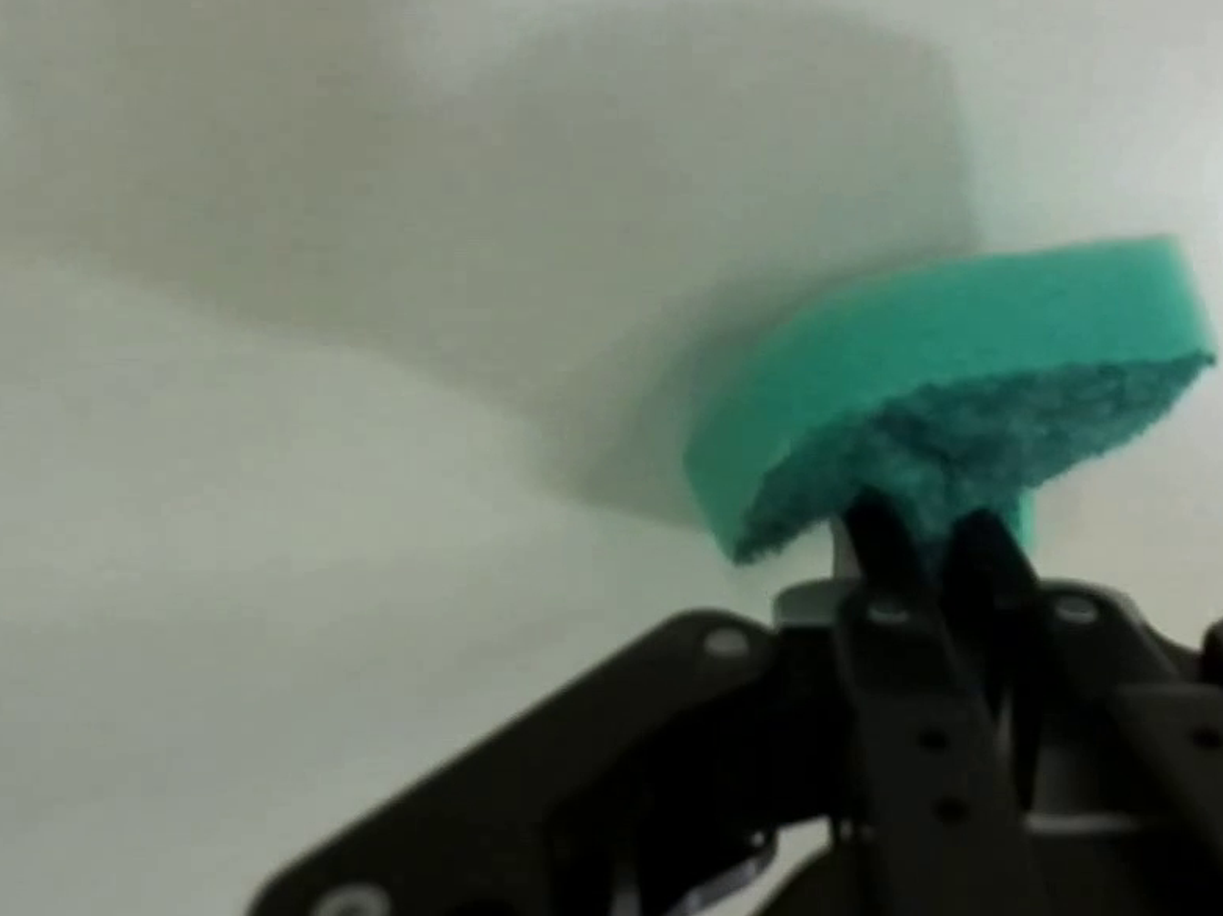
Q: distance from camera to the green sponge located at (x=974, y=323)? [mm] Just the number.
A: 133
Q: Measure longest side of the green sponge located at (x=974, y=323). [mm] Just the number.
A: 65
